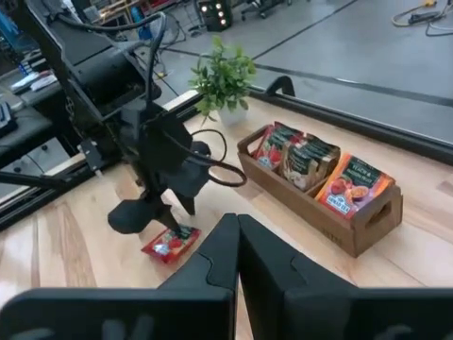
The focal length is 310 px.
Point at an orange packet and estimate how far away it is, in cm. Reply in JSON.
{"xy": [356, 183], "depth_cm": 35.9}
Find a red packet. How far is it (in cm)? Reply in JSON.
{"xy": [167, 246], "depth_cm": 47.0}
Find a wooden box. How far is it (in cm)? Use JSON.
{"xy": [356, 232], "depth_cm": 33.6}
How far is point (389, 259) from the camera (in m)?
0.341
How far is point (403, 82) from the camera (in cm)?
218.6
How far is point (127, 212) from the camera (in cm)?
41.3
